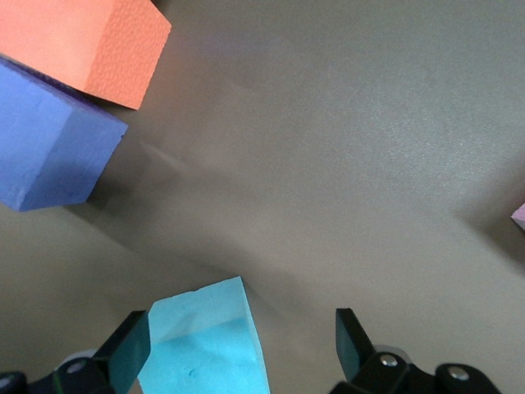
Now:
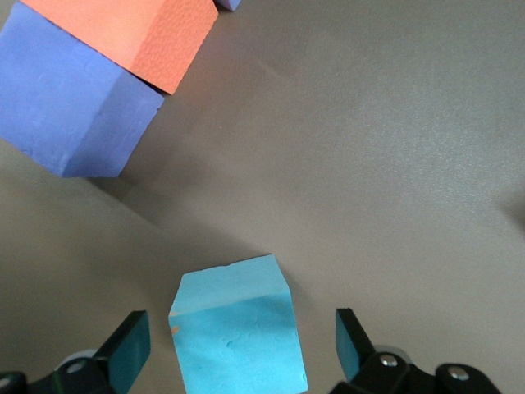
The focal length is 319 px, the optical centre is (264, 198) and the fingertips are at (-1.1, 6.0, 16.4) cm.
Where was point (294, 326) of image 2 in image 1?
[253, 350]
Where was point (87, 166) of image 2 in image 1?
[46, 198]
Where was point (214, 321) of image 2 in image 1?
[176, 351]
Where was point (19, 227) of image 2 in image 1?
out of view
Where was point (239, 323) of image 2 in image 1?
[200, 352]
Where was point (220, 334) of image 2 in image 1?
[182, 363]
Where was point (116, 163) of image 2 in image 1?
[81, 191]
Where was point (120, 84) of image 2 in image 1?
[74, 120]
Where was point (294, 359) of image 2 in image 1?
[255, 382]
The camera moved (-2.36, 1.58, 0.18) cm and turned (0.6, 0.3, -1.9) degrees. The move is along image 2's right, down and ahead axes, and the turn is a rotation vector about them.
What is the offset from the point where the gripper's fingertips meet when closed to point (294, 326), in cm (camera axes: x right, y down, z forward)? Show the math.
Same point in image 1: (253, 350)
Lens distortion: small
With the camera's turn undone = (253, 350) rotated by (-0.6, -0.3, 1.9) degrees = (246, 354)
Shift in x = 246 - 294 = -48 px
Pixels from centre = 246 - 264 = -18 px
Depth = (focal length * move right - pixels from centre * move ahead) / shift = (319 * (-2.36) - (-18) * 0.18) / (-48) = (-752.84 - (-3.24)) / (-48) = -749.6 / (-48) = 15.6 cm
Right of the camera = (x - centre x) * depth / focal length = (294 - 264) * 15.6 / 319 = 1.5 cm
Down from the camera = (y - centre y) * depth / focal length = (326 - 198) * 15.6 / 319 = 6.3 cm
From the fingertips = (right, down, depth) - fingertips = (1.5, 6.3, 15.6) - (-1.1, 6.0, 16.4) = (2.6, 0.3, -0.8) cm
If I closed now, would that point be between the fingertips? maybe
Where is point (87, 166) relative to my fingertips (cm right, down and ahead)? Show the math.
Same point in image 1: (46, 198)
Lens distortion: small
With the camera's turn undone = (46, 198) rotated by (-0.6, -0.3, 1.9) degrees = (44, 194)
Shift in x = 44 - 87 = -43 px
Pixels from centre = 44 - 264 = -220 px
Depth = (focal length * move right - pixels from centre * move ahead) / shift = (319 * (-2.36) - (-220) * 0.18) / (-43) = (-752.84 - (-39.6)) / (-43) = -713.24 / (-43) = 16.6 cm
Right of the camera = (x - centre x) * depth / focal length = (87 - 264) * 16.6 / 319 = -9.2 cm
Down from the camera = (y - centre y) * depth / focal length = (166 - 198) * 16.6 / 319 = -1.7 cm
From the fingertips = (right, down, depth) - fingertips = (-9.2, -1.7, 16.6) - (-1.1, 6.0, 16.4) = (-8.1, -7.7, 0.2) cm
If I closed now, would that point be between the fingertips? no
